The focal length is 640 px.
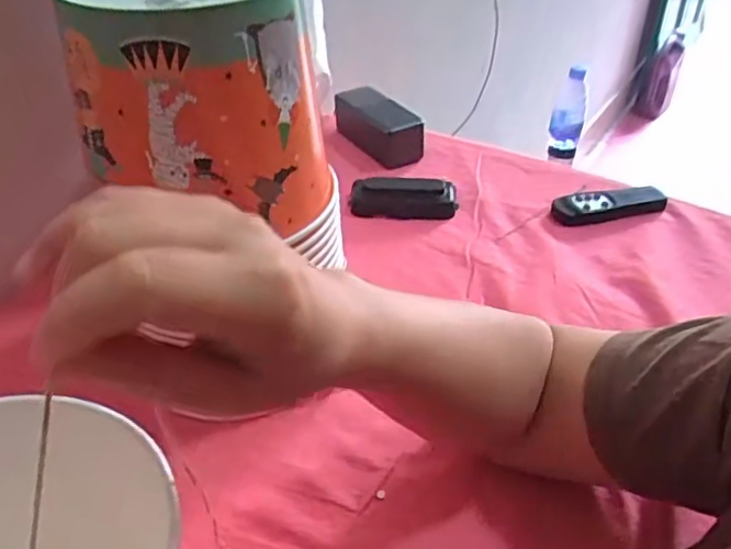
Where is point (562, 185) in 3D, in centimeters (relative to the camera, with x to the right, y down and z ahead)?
(21.4, -9.7, 69.6)

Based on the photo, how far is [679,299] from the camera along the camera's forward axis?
1.791 feet

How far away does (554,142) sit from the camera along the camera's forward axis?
1433 millimetres

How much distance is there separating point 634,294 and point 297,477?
0.323m

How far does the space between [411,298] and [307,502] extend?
16.2 centimetres

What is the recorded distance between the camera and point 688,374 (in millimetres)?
307

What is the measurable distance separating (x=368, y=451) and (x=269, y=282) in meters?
0.268

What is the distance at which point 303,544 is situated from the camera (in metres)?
0.380

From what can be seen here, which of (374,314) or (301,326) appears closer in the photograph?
(301,326)

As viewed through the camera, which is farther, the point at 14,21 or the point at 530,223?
the point at 530,223

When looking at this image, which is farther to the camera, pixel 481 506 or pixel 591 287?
pixel 591 287

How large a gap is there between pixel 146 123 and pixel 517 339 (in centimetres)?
23.6

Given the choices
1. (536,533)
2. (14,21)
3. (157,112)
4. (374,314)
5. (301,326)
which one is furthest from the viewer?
(14,21)

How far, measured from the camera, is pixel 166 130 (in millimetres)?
327

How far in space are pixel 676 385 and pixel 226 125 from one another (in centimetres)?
26.0

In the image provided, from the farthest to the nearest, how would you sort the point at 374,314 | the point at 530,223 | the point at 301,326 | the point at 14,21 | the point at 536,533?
the point at 530,223 > the point at 14,21 > the point at 536,533 > the point at 374,314 > the point at 301,326

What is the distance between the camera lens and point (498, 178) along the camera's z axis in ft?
2.352

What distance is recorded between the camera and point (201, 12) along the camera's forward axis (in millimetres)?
304

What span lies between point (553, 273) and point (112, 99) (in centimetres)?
39.2

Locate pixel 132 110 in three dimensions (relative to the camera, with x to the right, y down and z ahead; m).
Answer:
(-0.119, -0.084, 0.326)

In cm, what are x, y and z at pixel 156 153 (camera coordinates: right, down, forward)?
(-11.0, -6.4, 33.5)

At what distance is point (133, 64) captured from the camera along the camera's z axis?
1.021 ft

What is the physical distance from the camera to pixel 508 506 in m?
0.384
